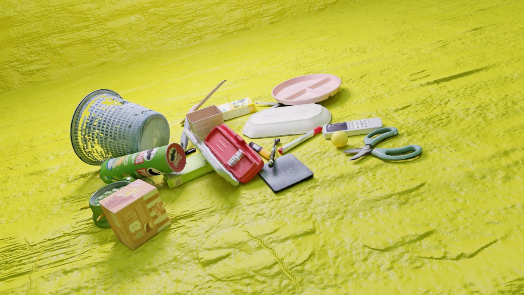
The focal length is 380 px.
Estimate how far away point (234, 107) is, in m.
1.261
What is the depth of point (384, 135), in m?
0.858
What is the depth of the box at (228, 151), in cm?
88.9
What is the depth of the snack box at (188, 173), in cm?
96.4
